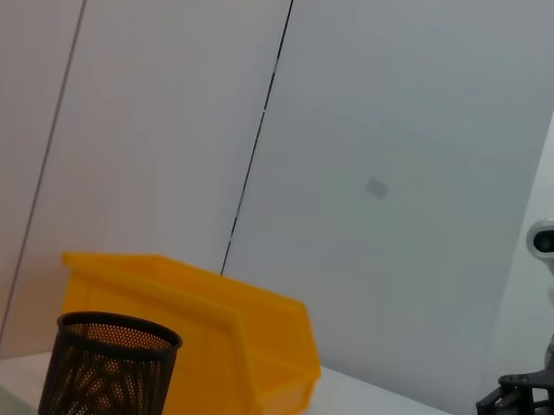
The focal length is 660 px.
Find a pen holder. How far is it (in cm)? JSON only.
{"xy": [113, 360], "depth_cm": 41.1}
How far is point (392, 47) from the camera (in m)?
0.93
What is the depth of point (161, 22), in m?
0.71
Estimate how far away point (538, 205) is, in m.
2.47
